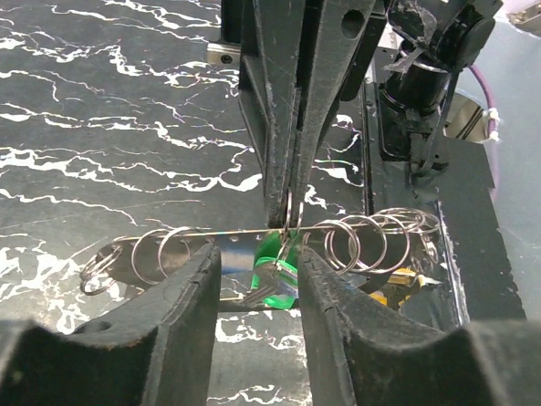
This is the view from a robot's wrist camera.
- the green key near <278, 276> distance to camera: 0.166 m
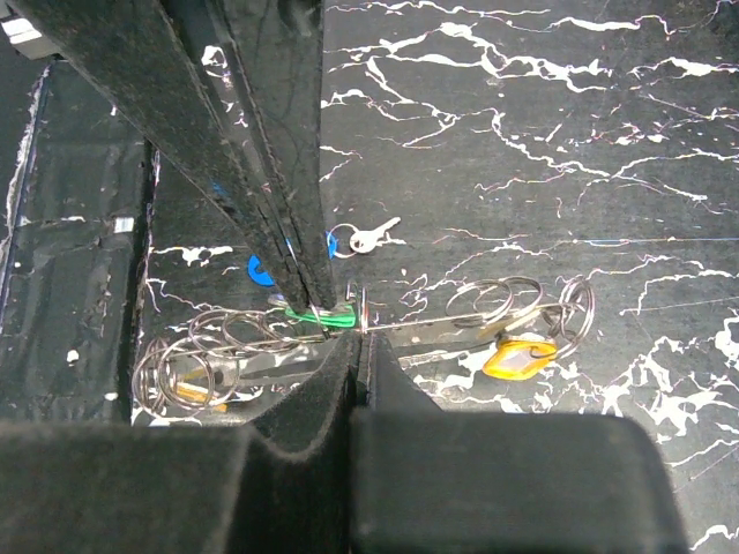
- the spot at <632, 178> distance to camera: 0.299 m
